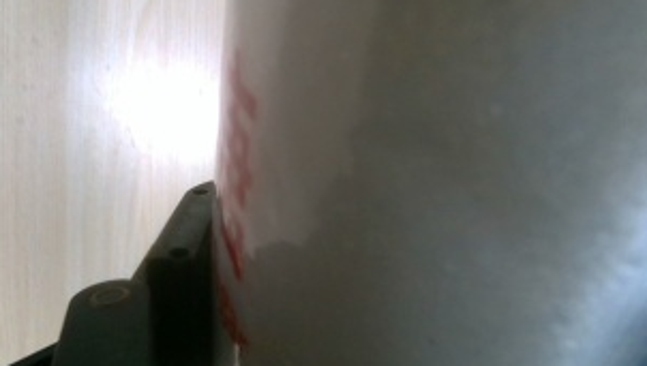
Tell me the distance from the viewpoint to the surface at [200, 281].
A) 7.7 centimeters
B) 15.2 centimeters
A)
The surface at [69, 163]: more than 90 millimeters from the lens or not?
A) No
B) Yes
B)
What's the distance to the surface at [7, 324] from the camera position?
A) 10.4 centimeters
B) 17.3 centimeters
B)
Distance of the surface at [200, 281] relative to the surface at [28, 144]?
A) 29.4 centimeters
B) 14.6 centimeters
B)
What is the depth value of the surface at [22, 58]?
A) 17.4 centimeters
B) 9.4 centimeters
A)
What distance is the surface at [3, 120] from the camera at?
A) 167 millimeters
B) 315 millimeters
A)
